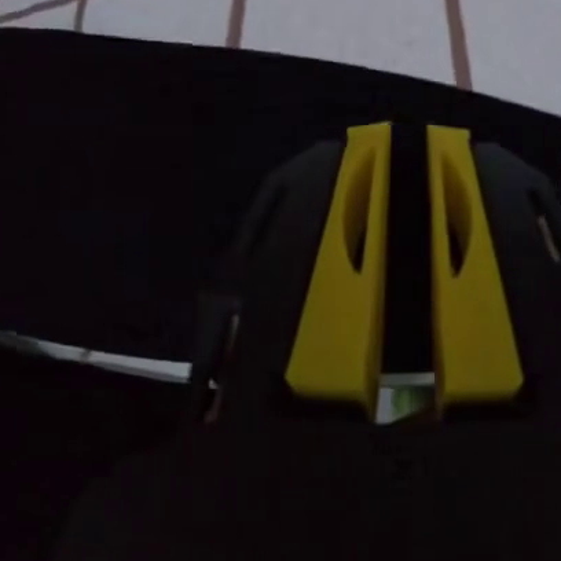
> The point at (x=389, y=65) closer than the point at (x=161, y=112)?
yes
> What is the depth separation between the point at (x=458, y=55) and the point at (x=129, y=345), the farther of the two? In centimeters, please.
13.1
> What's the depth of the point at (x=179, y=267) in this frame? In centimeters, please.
40.9
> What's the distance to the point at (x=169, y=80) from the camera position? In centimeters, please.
39.8
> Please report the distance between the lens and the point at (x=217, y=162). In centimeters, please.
38.6
